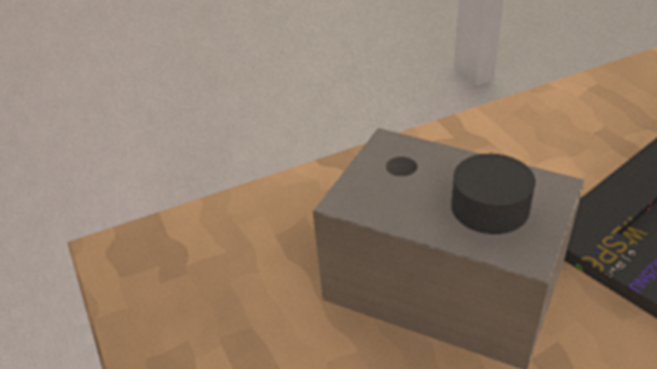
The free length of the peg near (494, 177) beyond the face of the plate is 1.7 cm.
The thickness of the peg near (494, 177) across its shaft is 3.6 cm.
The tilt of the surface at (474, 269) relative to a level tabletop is 89°.
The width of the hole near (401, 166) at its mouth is 1.6 cm.
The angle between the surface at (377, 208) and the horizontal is 0°.
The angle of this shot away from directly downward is 50°.
